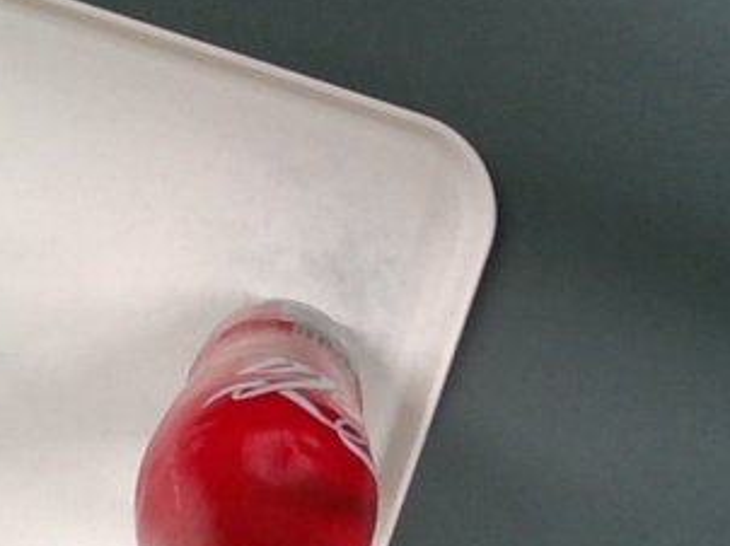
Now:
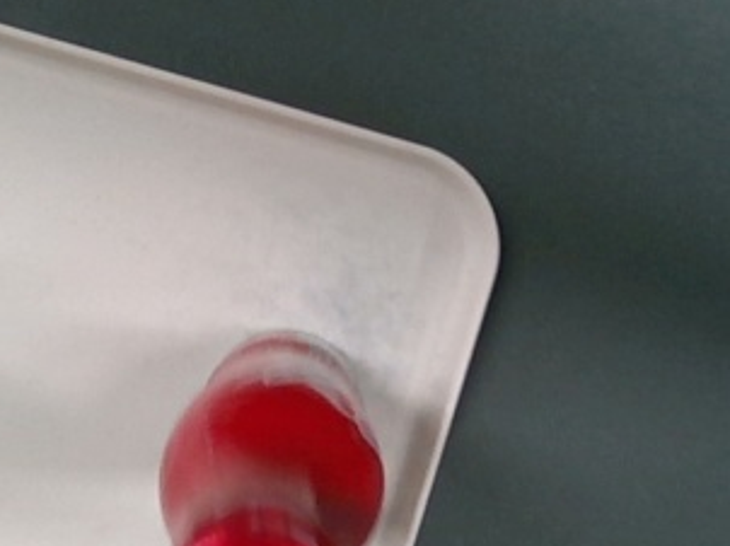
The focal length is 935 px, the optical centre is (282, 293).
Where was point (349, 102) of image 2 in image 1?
[353, 70]
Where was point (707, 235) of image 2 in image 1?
[697, 213]
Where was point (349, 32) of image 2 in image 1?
[356, 1]
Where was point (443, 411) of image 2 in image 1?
[433, 381]
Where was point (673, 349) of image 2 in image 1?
[660, 323]
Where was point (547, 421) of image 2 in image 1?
[535, 390]
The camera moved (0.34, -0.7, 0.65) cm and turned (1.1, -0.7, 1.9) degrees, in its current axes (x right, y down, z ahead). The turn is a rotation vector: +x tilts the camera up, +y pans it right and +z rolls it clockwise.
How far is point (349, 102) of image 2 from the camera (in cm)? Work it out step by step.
Same point in image 1: (353, 70)
Lens distortion: small
Without the rotation = (353, 70) rotated by (-1.1, 0.7, -1.9) degrees = (357, 86)
Shift in y = 86 − 102 = -16 px
Pixels from centre = 86 − 293 = -207 px
Depth = (focal length × move down − pixels from centre × move ahead) ÷ shift = (935 × (-0.7) − (-207) × 0.65) ÷ (-16) = (-654.5 − (-134.55)) ÷ (-16) = -519.95 ÷ (-16) = 32.5 cm
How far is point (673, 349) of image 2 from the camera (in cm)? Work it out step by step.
Same point in image 1: (660, 323)
Lens distortion: small
Without the rotation = (660, 323) rotated by (-1.1, 0.7, -1.9) degrees = (675, 328)
Shift in y = 328 − 349 = -21 px
Pixels from centre = 328 − 293 = 35 px
Depth = (focal length × move down − pixels from centre × move ahead) ÷ shift = (935 × (-0.7) − 35 × 0.65) ÷ (-21) = (-654.5 − 22.75) ÷ (-21) = -677.25 ÷ (-21) = 32.2 cm
